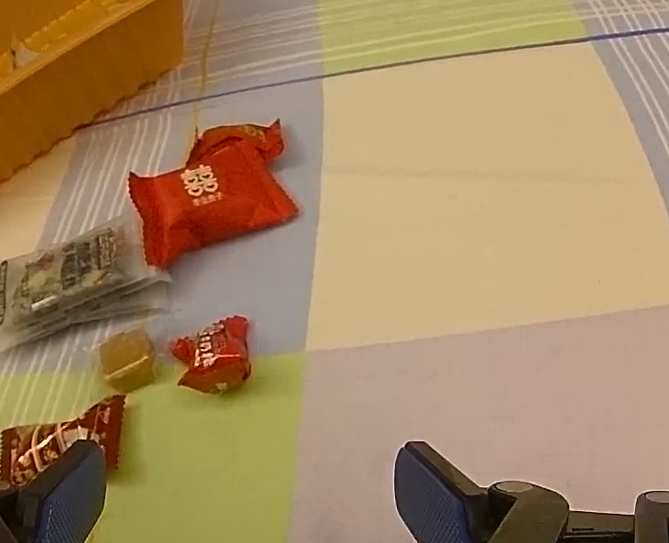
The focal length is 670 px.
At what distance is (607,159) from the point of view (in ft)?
0.919

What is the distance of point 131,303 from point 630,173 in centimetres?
21.9

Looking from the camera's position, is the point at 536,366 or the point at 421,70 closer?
the point at 536,366

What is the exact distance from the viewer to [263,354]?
10.04 inches

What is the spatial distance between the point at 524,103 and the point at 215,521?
231mm

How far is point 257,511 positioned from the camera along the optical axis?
21.4 centimetres

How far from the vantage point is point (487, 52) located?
34.5cm

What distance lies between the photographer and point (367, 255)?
276 millimetres

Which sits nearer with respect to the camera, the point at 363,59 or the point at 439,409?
the point at 439,409

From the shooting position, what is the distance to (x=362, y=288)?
0.872ft

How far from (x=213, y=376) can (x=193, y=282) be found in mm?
64

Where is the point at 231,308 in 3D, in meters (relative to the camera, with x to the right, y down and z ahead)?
(-0.041, 0.015, 0.273)

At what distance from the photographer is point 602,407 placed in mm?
212

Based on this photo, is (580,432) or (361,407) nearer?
(580,432)

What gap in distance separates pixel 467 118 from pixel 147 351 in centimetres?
18.1

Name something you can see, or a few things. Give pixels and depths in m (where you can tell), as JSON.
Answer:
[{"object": "checked tablecloth", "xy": [528, 207], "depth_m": 0.274}, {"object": "orange plastic tray", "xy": [115, 42], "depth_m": 0.348}, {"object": "clear dark packet", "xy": [74, 289]}, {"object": "small red candy", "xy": [213, 358], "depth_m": 0.234}, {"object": "small brown candy", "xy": [126, 360], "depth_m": 0.252}, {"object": "dark red candy", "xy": [60, 440]}]

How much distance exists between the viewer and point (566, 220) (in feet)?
0.867

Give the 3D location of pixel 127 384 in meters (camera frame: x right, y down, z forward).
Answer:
(-0.079, 0.043, 0.253)
